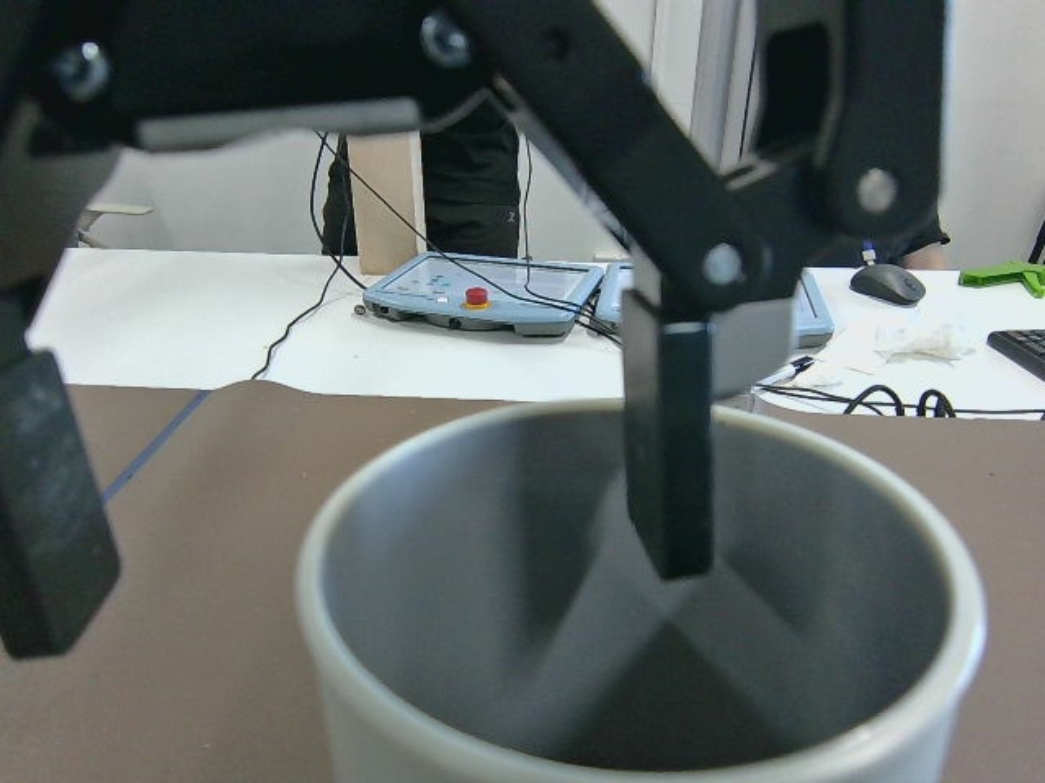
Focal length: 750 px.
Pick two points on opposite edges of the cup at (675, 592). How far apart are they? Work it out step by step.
Real size ≈ 10.3 cm
Endpoints: (297, 592), (980, 592)
Apparent size = 980 - 297 = 683 px
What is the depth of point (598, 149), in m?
0.099
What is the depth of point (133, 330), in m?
1.000
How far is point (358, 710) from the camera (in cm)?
9.6
